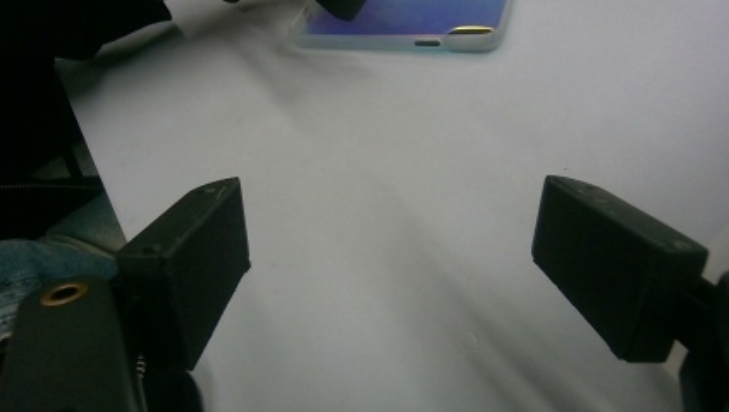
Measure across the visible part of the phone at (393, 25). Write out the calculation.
Actual span ≈ 15.1 cm
Edges: (294, 25), (504, 25)
Span in pixels = 504 - 294 = 210 px
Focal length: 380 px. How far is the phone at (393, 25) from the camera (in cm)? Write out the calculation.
Distance = focal length × actual span / span in pixels = 380 × 15.1 / 210 = 27.3 cm
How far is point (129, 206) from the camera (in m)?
0.222
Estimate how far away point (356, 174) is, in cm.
19.5
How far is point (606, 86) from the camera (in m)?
0.188
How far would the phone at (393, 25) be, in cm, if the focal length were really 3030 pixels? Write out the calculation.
Distance = focal length × actual span / span in pixels = 3030 × 15.1 / 210 = 217.9 cm
